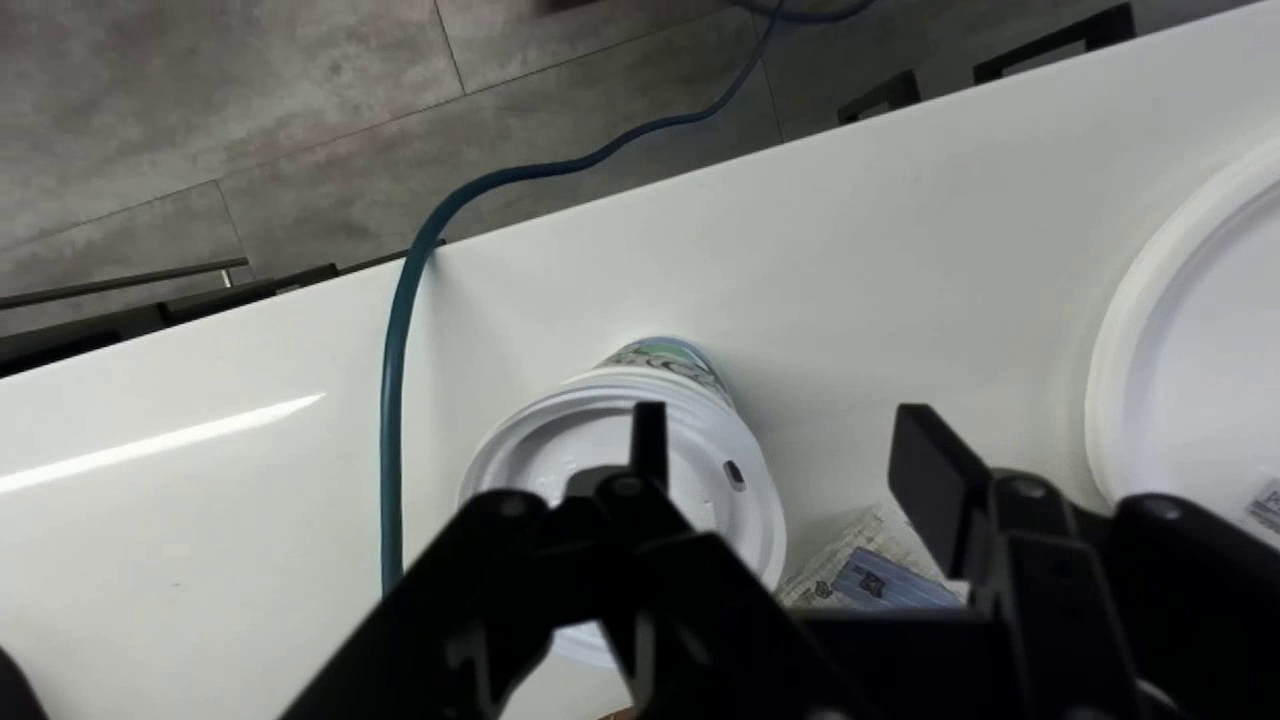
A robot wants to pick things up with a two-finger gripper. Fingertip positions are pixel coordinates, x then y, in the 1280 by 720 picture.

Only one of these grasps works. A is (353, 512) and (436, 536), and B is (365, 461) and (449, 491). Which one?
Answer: B

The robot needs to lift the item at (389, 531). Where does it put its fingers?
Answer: [[375, 401], [442, 406]]

